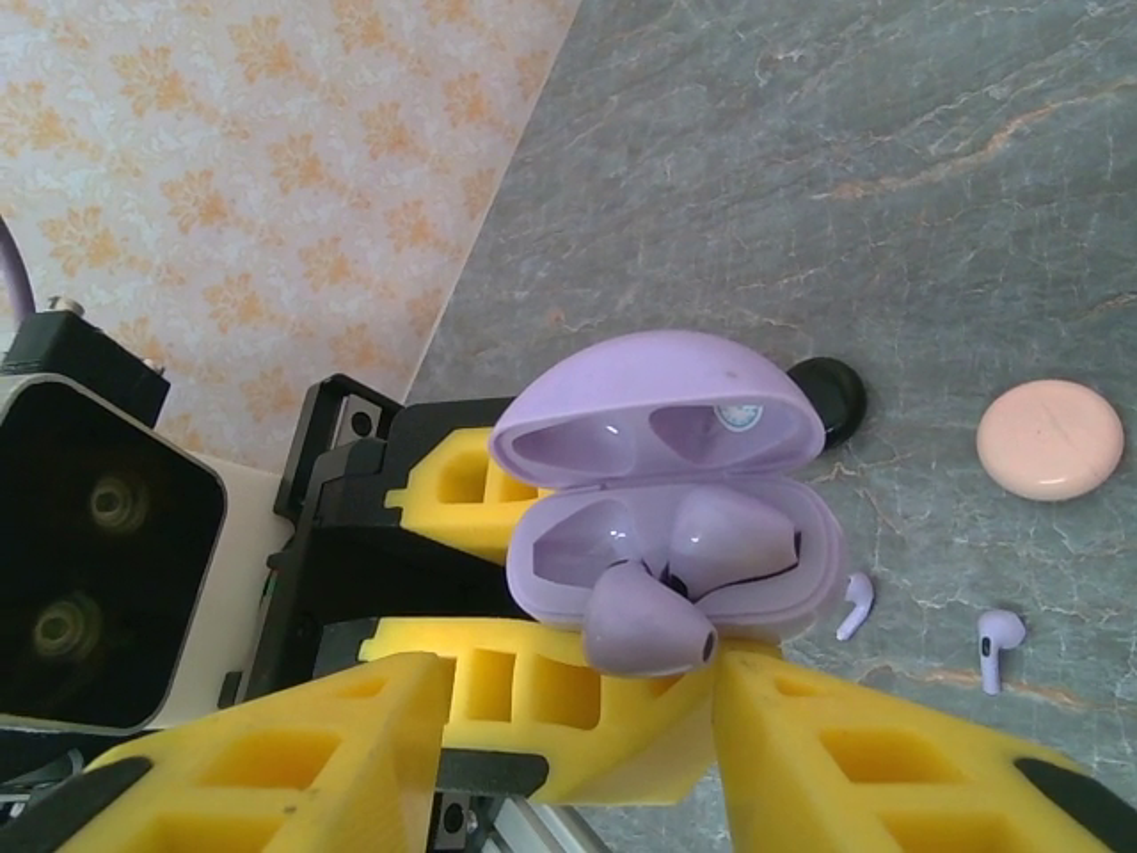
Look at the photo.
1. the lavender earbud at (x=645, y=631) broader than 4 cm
No.
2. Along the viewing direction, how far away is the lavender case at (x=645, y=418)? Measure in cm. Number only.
9.3
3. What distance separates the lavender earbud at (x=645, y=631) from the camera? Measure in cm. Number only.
8.8
